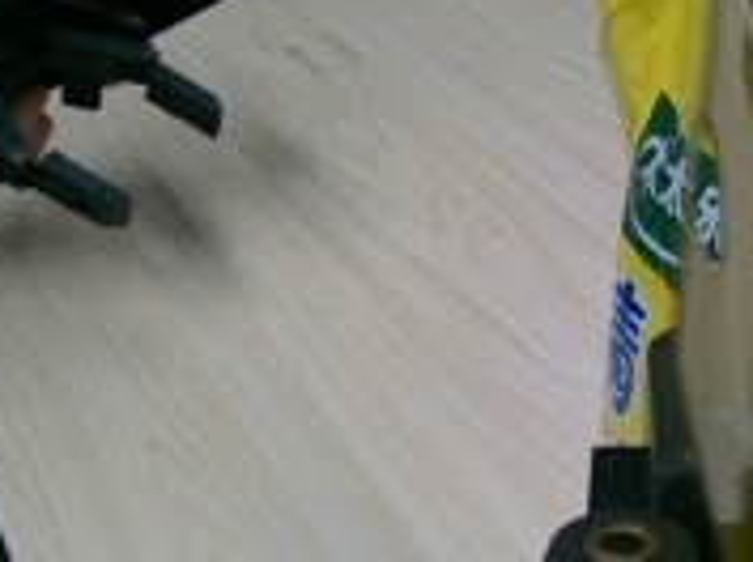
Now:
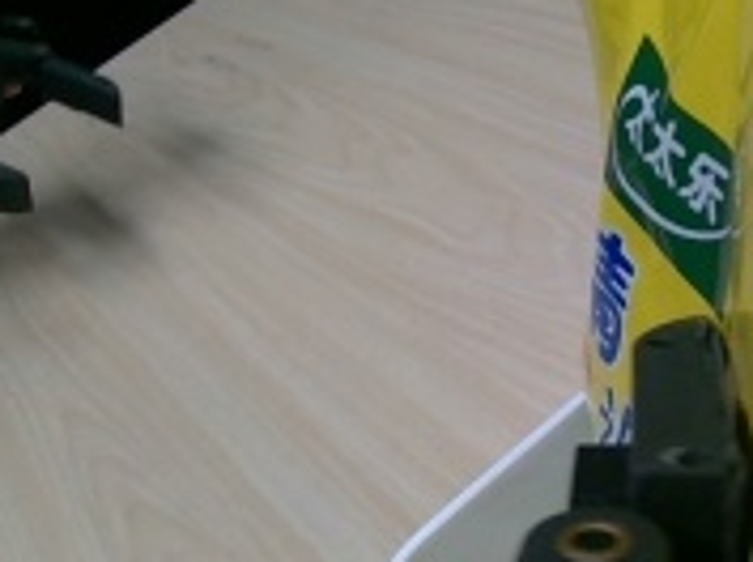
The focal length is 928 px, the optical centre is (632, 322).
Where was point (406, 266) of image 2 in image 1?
[497, 368]
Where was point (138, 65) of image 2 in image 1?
[216, 36]
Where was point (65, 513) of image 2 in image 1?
[154, 556]
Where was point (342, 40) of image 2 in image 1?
[435, 72]
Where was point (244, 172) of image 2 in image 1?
[331, 206]
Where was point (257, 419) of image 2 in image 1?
[346, 501]
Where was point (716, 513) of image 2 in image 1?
on the gripper
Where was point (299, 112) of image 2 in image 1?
[389, 150]
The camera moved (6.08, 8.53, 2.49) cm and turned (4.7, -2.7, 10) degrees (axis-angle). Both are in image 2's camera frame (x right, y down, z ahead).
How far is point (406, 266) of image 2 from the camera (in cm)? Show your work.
Same point in image 1: (497, 368)
Lens distortion: small
Corrected for the turn = (497, 368) rotated by (-4.7, 2.7, -10) degrees = (557, 463)
Parallax in y = 463 - 266 = 197 px
Pixels from centre = 463 - 322 = 141 px
Depth = (focal length * move down - pixels from centre * move ahead) / parallax = (928 * 8.53 - 141 * 2.49) / 197 = (7915.84 - 351.09) / 197 = 7564.75 / 197 = 38.4 cm
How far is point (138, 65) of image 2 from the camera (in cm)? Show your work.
Same point in image 1: (216, 36)
Lens distortion: small
Corrected for the turn = (216, 36) rotated by (-4.7, 2.7, -10) degrees = (239, 191)
Parallax in y = 191 - 65 = 126 px
Pixels from centre = 191 - 322 = -131 px
Depth = (focal length * move down - pixels from centre * move ahead) / parallax = (928 * 8.53 - (-131) * 2.49) / 126 = (7915.84 - (-326.19)) / 126 = 8242.03 / 126 = 65.4 cm
